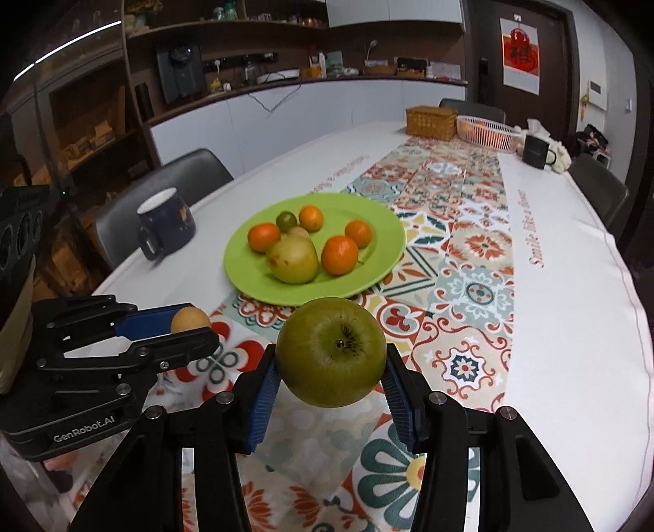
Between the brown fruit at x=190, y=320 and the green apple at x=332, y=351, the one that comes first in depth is the green apple.
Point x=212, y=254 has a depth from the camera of 33.2 centimetres.
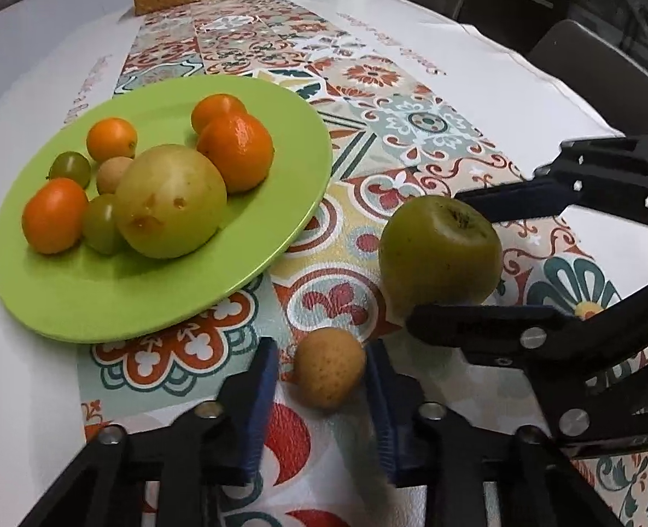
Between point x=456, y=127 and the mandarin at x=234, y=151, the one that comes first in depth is the mandarin at x=234, y=151.
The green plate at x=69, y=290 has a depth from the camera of 12.2 centimetres.
